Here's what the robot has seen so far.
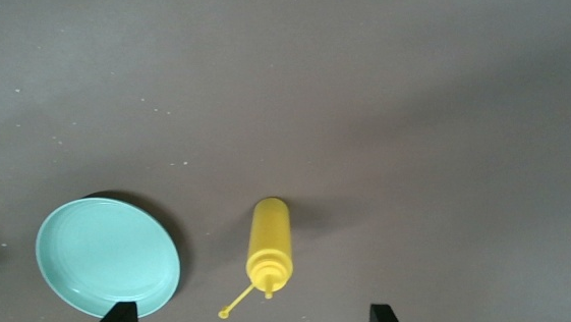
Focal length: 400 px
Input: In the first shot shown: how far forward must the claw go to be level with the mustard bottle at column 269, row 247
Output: 9.7 inches
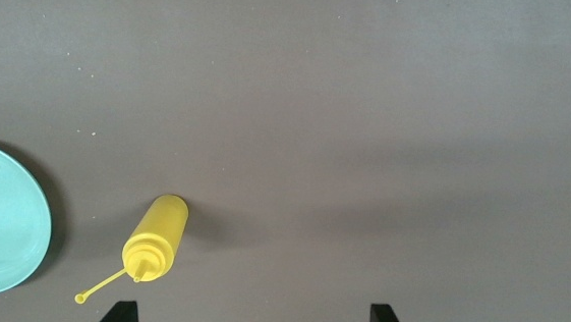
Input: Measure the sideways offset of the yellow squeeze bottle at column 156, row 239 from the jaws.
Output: 4.3 inches left
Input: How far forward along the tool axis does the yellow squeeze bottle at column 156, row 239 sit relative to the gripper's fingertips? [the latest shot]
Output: 8.3 inches
